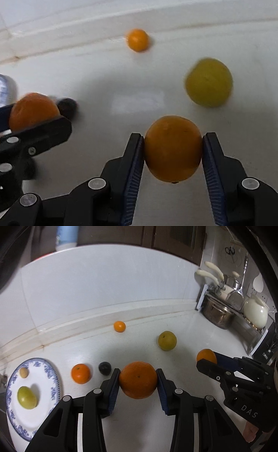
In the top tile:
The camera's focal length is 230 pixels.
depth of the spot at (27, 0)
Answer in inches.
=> It's roughly 13.0 in from the lens.
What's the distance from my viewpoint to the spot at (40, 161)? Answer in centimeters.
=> The spot at (40, 161) sits about 24.4 cm away.
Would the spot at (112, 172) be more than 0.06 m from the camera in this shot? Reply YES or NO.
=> YES
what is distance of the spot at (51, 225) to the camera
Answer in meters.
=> About 0.071 m from the camera.
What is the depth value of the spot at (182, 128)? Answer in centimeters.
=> It's about 11.2 cm away.
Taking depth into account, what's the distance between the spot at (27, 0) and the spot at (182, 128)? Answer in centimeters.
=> Approximately 35.9 cm.
